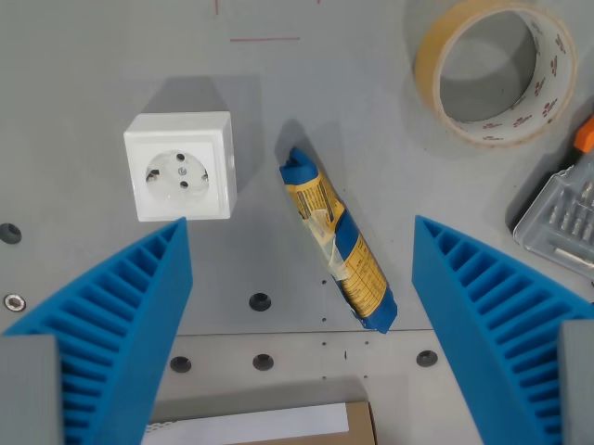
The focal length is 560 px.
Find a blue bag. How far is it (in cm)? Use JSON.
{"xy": [337, 241], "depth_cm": 39.6}
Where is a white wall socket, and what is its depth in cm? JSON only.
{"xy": [181, 167], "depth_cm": 37.0}
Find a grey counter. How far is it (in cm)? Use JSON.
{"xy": [83, 83], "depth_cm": 37.5}
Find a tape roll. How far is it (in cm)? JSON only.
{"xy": [497, 69], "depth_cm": 37.9}
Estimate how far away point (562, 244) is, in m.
0.412
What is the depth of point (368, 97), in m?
0.383
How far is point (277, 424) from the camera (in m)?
0.489
